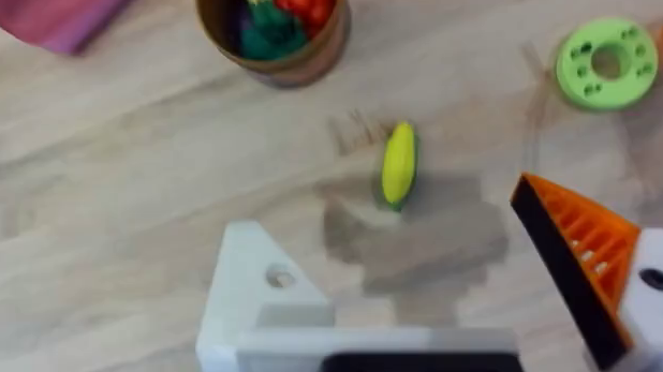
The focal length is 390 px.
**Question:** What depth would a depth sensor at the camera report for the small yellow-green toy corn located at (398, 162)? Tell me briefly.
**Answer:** It's about 41.4 centimetres away.

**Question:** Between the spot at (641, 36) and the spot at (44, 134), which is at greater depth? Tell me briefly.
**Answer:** The spot at (44, 134) lies farther out.

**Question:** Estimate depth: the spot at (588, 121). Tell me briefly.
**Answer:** Somewhere near 42.8 centimetres.

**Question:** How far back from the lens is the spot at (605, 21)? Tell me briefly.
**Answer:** It's 43.7 centimetres away.

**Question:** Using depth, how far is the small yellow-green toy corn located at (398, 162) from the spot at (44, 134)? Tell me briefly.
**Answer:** Close to 45.4 centimetres.

